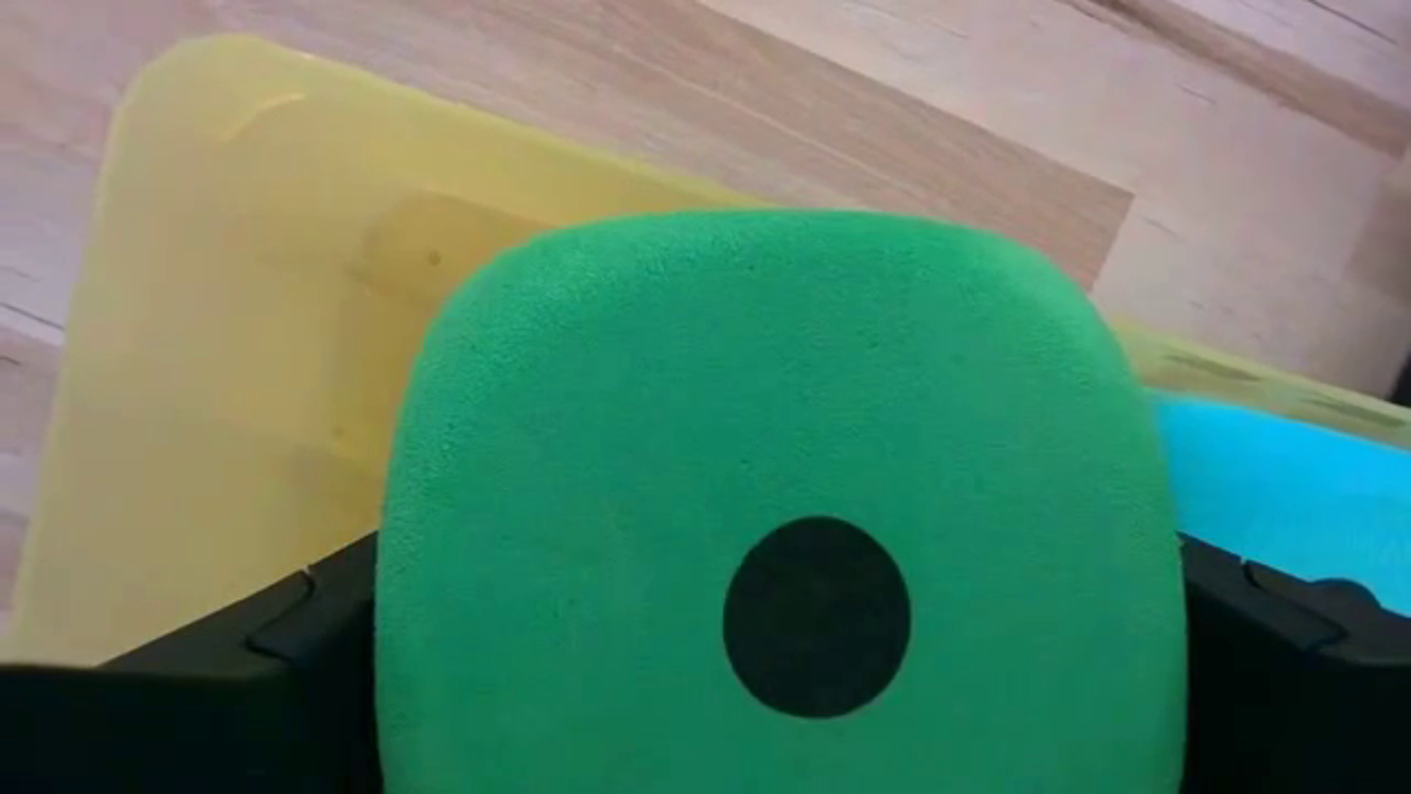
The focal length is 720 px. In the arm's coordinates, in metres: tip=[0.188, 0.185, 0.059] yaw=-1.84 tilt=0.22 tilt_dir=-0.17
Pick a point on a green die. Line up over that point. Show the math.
Green die: pixel (770, 508)
Going straight down, the gripper lands at: (772, 514)
Error right in the image: about -0.003 m
Error up in the image: about 0.015 m
Image right, in the arm's axes = (cos(yaw), sin(yaw)) = (cos(-1.84), sin(-1.84)) = (-0.266, -0.964)
Image up, in the arm's axes = (-sin(yaw), cos(yaw)) = (0.964, -0.266)
Move = error right * image right + error up * image up = -0.003 * (-0.266, -0.964) + 0.015 * (0.964, -0.266) = (0.015, -0.001) m
New position = tip + move = (0.188, 0.185) + (0.015, -0.001) = (0.203, 0.184) m
Length of the move = sqrt(0.015^2 + (-0.001)^2) = 0.015 m
Already lined up (within 0.02 m)? 0.015 < 0.02, so yes
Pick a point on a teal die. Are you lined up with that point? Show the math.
Teal die: pixel (1293, 486)
Going straight down, the gripper lands at: (772, 514)
Error right in the image: about 0.074 m
Error up in the image: about 0.007 m
Image right, in the arm's axes = (cos(yaw), sin(yaw)) = (cos(-1.84), sin(-1.84)) = (-0.266, -0.964)
Image up, in the arm's axes = (-sin(yaw), cos(yaw)) = (0.964, -0.266)
Move = error right * image right + error up * image up = 0.074 * (-0.266, -0.964) + 0.007 * (0.964, -0.266) = (-0.013, -0.073) m
New position = tip + move = (0.188, 0.185) + (-0.013, -0.073) = (0.175, 0.112) m
Length of the move = sqrt((-0.013)^2 + (-0.073)^2) = 0.074 m
Lined up (within 0.02 m)? 0.074 >= 0.02, so no
